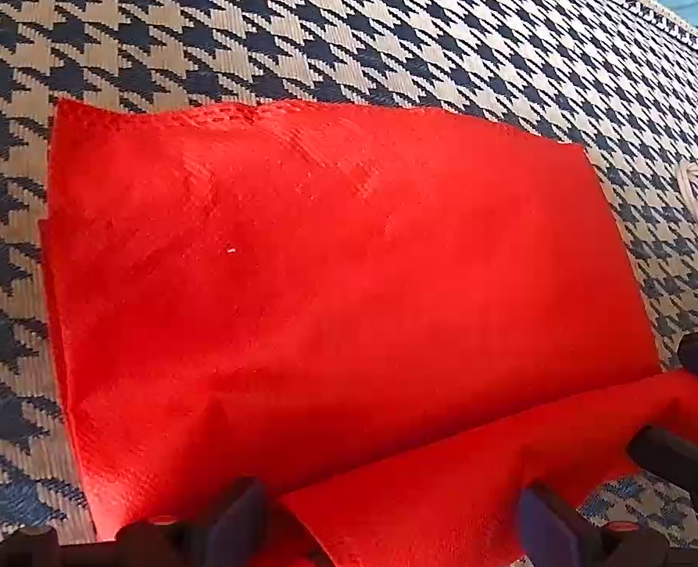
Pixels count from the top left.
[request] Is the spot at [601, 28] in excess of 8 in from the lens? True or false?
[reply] true
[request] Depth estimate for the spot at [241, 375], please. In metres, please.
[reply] 0.148 m or so.
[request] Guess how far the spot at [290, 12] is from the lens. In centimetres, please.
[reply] Around 22.8 cm.
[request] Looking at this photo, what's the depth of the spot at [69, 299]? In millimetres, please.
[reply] Roughly 127 mm.
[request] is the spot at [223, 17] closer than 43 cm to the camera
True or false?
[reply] true
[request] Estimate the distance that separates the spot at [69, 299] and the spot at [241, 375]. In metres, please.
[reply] Close to 0.049 m.
